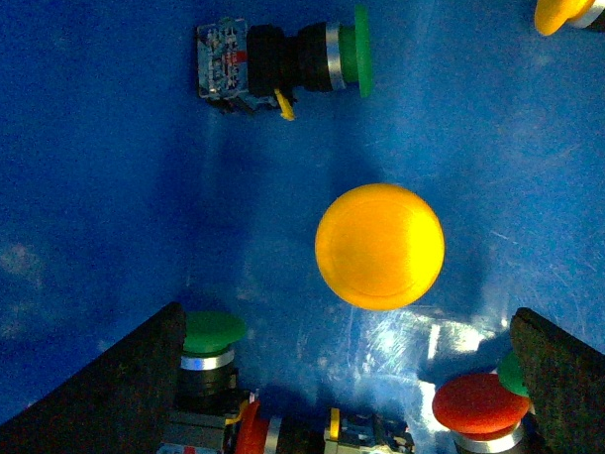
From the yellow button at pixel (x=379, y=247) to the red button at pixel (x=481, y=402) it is 96 millimeters.
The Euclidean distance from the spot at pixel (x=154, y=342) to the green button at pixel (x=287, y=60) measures 129 millimeters.
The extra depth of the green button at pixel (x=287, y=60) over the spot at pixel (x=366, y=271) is 52 millimeters.
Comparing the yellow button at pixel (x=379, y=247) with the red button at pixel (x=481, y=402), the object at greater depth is the red button.
